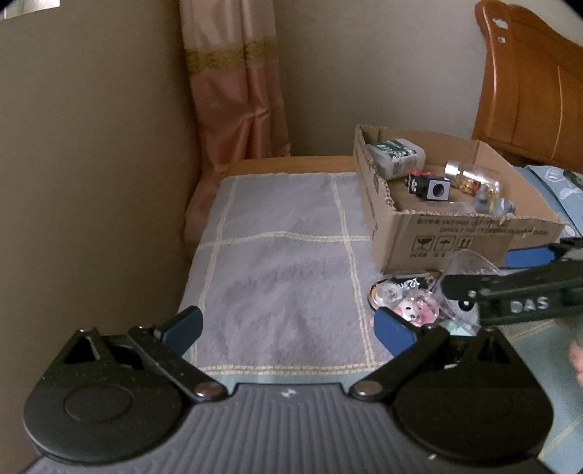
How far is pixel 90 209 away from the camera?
1.078ft

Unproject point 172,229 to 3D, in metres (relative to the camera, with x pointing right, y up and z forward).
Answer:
(-0.272, 0.036, 0.595)

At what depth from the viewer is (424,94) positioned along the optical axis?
77.2 centimetres

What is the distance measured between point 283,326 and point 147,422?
181 mm

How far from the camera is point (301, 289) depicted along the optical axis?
9.83 inches

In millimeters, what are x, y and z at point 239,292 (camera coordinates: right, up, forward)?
(-46, -44, 246)

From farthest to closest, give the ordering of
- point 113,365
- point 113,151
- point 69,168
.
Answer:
1. point 113,151
2. point 69,168
3. point 113,365

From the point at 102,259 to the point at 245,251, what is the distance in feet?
0.86

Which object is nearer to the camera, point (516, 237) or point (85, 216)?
point (516, 237)

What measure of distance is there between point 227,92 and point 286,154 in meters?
0.28

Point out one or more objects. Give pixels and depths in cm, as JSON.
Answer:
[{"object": "cardboard box", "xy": [456, 233], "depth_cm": 21.9}, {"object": "grey checked cloth", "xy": [281, 255], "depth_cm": 27.9}, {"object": "pink-and-white trinket", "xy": [415, 310], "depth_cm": 19.5}]

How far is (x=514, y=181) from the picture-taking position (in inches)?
11.67

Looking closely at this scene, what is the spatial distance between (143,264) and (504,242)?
0.57 meters

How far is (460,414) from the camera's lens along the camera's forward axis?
4.2 centimetres

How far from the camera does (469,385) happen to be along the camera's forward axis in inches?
2.02

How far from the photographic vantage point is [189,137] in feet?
2.07

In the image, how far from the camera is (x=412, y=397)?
0.05m

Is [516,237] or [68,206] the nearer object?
[516,237]
